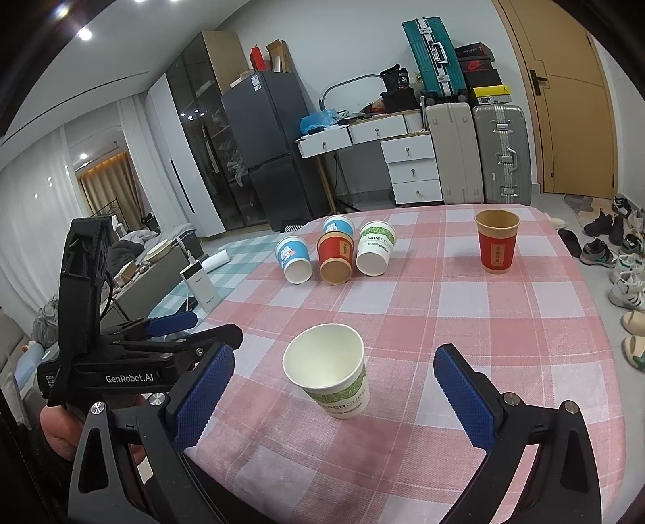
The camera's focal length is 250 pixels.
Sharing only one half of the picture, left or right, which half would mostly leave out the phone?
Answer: right
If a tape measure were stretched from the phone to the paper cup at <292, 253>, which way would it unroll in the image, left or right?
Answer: right
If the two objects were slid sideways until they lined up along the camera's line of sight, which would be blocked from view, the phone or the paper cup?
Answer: the phone
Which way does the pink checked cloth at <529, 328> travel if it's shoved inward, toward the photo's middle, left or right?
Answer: left
